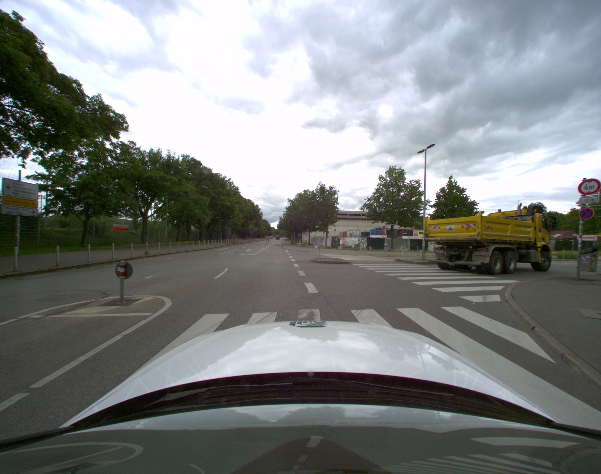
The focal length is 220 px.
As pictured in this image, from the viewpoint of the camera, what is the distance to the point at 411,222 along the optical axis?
2772cm

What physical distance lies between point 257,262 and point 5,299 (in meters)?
9.81

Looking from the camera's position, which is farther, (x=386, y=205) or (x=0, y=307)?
(x=386, y=205)

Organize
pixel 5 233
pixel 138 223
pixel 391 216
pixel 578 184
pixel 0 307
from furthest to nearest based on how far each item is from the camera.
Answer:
pixel 138 223
pixel 391 216
pixel 5 233
pixel 578 184
pixel 0 307

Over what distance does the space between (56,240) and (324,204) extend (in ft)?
95.7

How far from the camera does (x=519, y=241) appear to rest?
35.9ft

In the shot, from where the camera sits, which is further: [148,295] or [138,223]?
[138,223]

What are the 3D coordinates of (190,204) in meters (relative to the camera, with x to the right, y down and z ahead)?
(-17.18, -4.68, 33.81)

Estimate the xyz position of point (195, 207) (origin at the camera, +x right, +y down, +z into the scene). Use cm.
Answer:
(-1642, -419, 3387)

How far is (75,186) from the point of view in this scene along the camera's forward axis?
1847 cm

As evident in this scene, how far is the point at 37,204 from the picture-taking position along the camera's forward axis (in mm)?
14492

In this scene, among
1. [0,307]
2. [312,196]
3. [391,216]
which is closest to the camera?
[0,307]

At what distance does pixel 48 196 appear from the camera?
17.9m

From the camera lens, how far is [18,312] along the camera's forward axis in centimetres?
454

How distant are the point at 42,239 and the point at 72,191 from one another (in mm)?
4606

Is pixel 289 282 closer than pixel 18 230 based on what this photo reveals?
Yes

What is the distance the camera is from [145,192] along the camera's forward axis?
27194 mm

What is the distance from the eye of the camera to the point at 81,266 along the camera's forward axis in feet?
35.5

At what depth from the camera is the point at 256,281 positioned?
7.83m

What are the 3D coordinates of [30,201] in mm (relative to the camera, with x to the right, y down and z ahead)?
(-17201, -2099, 14130)

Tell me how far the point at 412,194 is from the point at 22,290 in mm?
32261

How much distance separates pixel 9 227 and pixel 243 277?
19.8 meters

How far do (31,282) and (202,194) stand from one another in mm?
36689
